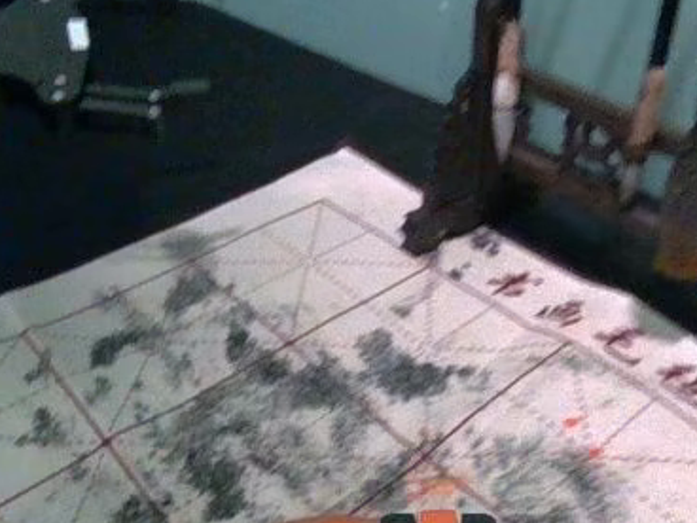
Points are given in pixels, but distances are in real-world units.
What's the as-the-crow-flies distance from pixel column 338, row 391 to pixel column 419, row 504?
I'd say 7.5 cm.

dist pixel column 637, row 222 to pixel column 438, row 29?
28.8 cm or so.

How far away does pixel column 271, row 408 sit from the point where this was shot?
34.6 cm, roughly.

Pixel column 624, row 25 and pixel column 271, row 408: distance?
31.3 cm or so.

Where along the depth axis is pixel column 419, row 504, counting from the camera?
Looks like 29.6 cm.

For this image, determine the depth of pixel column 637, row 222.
Roughly 34.8 cm from the viewpoint.

